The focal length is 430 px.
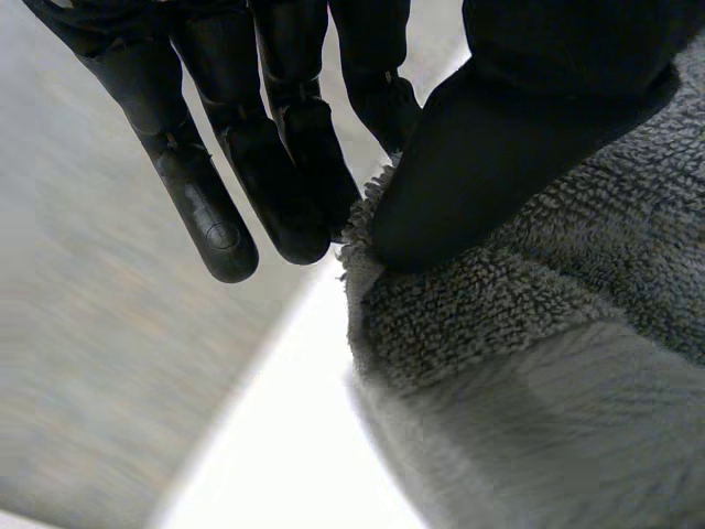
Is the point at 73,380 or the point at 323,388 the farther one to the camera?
the point at 73,380

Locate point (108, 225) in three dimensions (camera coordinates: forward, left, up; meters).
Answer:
(0.515, 0.294, 0.051)

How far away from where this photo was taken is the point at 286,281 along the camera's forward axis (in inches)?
23.61

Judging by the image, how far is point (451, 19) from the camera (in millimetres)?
665

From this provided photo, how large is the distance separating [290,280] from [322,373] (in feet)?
0.575

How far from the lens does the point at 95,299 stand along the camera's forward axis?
0.516 meters

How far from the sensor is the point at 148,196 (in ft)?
1.733

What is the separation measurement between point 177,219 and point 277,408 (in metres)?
0.263

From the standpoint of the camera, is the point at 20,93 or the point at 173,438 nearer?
the point at 20,93

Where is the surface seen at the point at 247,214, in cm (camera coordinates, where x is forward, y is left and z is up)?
(57.4, 14.1, 7.1)

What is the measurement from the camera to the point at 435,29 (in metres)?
0.655

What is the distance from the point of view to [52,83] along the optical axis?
48.4 cm

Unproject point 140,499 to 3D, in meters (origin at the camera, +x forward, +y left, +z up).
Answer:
(0.551, 0.274, -0.298)

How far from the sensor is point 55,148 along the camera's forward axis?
19.28 inches

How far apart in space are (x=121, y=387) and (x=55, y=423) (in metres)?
0.080

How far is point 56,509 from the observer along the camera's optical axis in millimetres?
518

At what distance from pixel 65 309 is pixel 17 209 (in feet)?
0.402

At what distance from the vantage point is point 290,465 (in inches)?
16.30

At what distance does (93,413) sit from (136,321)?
0.403ft

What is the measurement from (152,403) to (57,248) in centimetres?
22.0
